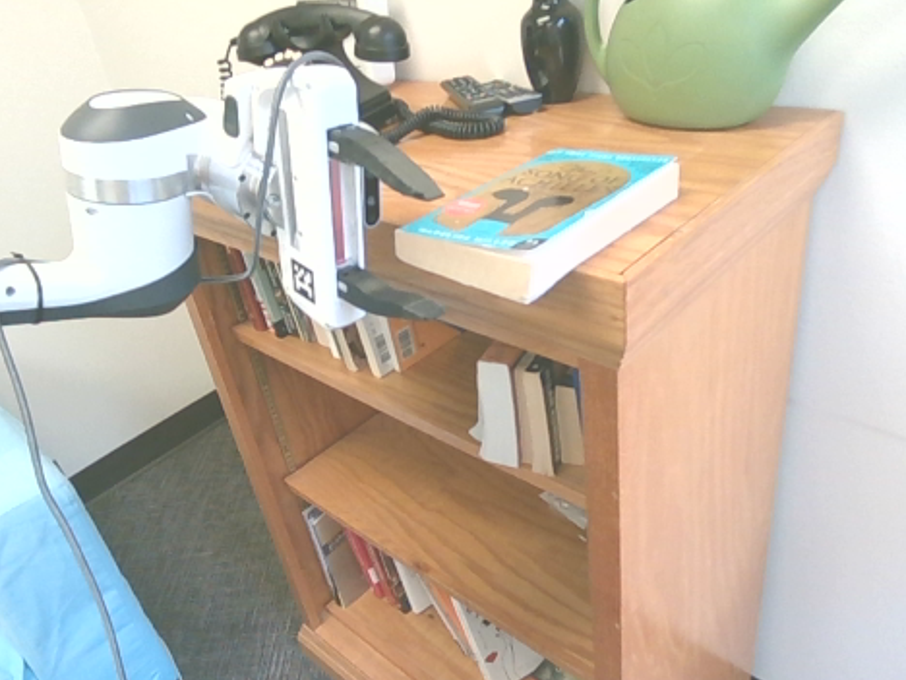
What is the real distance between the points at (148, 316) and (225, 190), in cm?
13.0
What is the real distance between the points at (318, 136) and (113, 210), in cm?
18.2
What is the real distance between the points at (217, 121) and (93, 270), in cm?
15.7
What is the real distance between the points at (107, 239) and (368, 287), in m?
0.216
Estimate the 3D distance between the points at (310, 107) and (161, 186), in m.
0.156
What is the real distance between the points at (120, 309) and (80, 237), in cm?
6.4
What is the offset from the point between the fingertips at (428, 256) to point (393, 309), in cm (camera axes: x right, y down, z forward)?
-2.5, 3.2, 3.6
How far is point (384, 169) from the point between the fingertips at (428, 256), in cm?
6.3
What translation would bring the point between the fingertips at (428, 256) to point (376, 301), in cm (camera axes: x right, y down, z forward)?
-3.8, 2.6, 5.0
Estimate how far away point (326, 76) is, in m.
0.504
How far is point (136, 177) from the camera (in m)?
0.570
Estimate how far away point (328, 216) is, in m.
0.549
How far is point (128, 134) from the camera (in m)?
0.559
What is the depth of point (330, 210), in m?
0.547
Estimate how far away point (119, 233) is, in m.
0.587
